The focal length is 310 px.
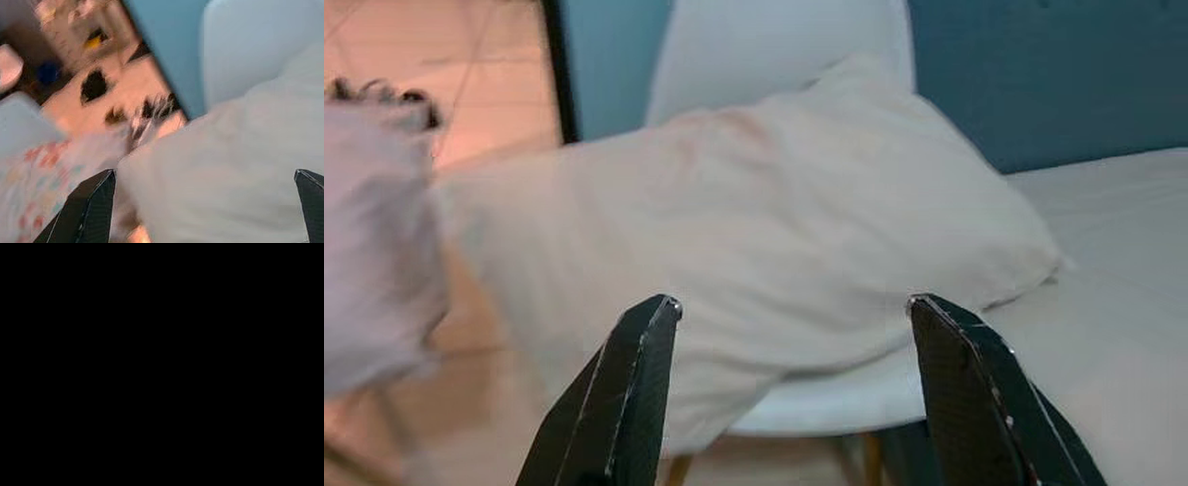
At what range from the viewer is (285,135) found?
0.50 metres

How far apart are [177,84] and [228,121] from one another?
0.27m

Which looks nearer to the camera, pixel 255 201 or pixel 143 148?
pixel 255 201

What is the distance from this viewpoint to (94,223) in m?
0.09

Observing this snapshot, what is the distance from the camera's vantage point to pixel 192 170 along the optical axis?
1.908 ft

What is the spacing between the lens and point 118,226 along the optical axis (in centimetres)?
76.6

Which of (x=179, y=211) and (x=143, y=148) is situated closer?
(x=179, y=211)

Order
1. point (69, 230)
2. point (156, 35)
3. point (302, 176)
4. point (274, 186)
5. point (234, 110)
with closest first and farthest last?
1. point (69, 230)
2. point (302, 176)
3. point (274, 186)
4. point (234, 110)
5. point (156, 35)

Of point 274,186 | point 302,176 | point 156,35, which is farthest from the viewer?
point 156,35

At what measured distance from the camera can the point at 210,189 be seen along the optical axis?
538mm

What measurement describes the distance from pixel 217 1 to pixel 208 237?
467 millimetres

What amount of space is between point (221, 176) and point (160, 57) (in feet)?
1.25

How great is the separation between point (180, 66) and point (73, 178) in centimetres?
38.8

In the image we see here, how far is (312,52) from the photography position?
585 mm

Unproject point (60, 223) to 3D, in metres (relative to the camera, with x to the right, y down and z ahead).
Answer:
(-0.026, 0.026, 0.082)

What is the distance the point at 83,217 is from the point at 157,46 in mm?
730

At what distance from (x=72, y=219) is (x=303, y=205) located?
0.258ft

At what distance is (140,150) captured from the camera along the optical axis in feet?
2.36

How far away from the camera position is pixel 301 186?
10.9 centimetres

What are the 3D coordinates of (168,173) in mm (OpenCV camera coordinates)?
(14, 103, 617)

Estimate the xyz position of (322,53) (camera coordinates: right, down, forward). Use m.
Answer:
(0.294, -0.126, 0.569)

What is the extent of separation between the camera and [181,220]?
1.791 ft
